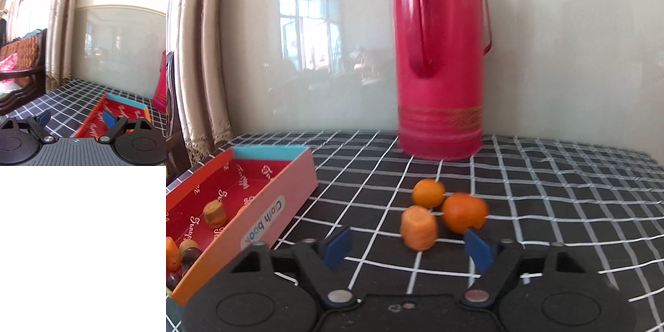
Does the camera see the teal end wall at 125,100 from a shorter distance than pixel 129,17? Yep.
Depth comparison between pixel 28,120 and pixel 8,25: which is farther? pixel 8,25
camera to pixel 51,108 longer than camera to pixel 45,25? Nope.
